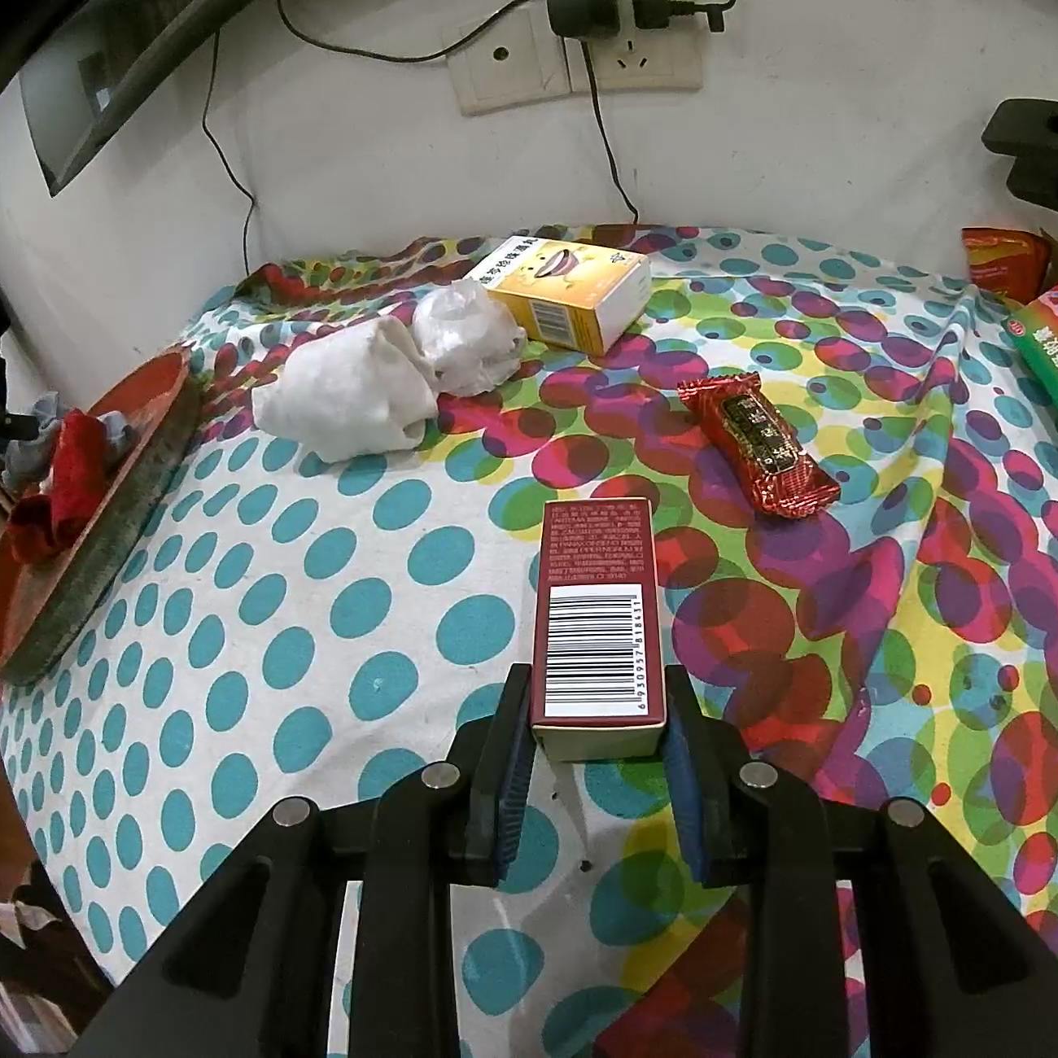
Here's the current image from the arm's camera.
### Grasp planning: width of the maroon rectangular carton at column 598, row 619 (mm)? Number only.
28

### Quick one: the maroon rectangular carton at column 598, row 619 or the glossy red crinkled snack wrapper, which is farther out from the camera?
glossy red crinkled snack wrapper

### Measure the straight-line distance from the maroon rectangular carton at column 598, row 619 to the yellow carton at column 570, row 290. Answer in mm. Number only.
164

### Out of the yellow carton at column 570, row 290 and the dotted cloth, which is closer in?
dotted cloth

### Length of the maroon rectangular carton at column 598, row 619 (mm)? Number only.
65

